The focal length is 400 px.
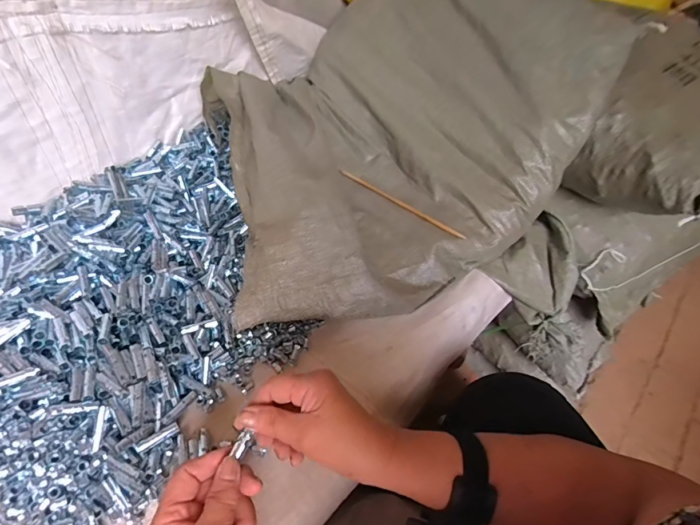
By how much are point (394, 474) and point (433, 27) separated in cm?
63.7

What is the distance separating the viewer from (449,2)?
65.2cm

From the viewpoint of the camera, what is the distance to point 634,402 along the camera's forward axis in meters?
1.24

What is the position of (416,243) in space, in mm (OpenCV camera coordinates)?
(92, -26, 562)

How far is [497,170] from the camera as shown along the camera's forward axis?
1.920 ft

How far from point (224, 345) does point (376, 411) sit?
19.2cm

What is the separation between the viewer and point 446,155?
2.004 ft

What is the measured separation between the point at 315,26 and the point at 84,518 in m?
0.77

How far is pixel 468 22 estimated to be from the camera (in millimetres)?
631

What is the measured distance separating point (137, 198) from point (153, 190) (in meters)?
0.03

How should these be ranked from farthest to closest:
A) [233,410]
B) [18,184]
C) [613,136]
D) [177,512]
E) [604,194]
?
[604,194] > [613,136] > [18,184] > [233,410] > [177,512]

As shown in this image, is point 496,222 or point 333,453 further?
point 496,222

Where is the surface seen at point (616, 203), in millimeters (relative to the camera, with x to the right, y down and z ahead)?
(421, -92, 652)

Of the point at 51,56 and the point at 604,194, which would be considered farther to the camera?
the point at 604,194

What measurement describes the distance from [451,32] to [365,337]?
492 millimetres

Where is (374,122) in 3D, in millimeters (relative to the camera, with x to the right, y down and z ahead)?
(39, -233, 666)

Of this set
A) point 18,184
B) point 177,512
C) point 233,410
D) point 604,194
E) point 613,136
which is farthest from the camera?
point 604,194

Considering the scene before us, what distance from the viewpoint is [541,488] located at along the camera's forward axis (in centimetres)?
32.4

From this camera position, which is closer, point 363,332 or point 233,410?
point 233,410

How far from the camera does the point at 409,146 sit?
2.040 ft

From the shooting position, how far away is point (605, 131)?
0.59 metres

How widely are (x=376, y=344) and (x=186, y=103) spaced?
0.48 meters

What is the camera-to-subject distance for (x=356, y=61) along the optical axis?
2.277 feet
